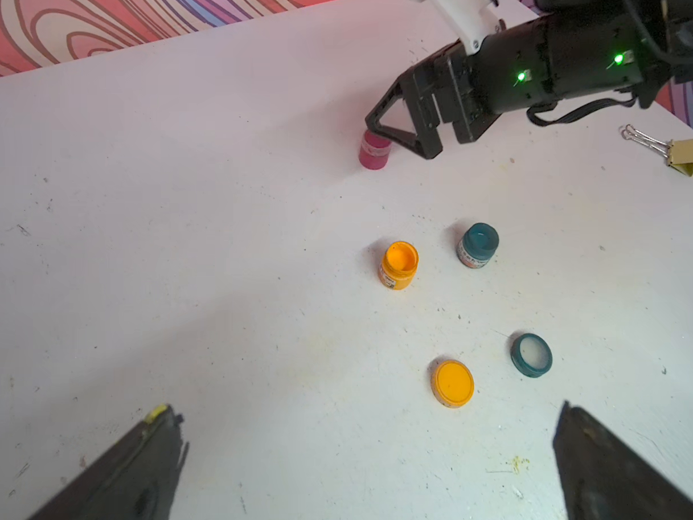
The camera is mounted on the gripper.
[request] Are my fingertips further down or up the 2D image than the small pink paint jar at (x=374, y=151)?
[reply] The fingertips are further down in the 2D image.
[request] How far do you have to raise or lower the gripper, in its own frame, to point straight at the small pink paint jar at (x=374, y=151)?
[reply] The up/down offset of the small pink paint jar at (x=374, y=151) from the tool axis, in the gripper's own frame, is 4.6 cm down.
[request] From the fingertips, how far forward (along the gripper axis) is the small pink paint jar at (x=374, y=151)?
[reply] The along-axis distance from the fingertips to the small pink paint jar at (x=374, y=151) works out to 33.5 cm.
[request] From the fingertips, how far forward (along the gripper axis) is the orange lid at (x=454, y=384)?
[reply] The along-axis distance from the fingertips to the orange lid at (x=454, y=384) works out to 15.4 cm.
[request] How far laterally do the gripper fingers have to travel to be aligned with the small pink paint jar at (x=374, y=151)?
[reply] With respect to the gripper tips, the lateral displacement of the small pink paint jar at (x=374, y=151) is 1.3 cm to the right.
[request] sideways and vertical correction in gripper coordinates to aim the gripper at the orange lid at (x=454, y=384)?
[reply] The alignment correction needed for the orange lid at (x=454, y=384) in the gripper frame is 7.3 cm to the right and 16.8 cm down.
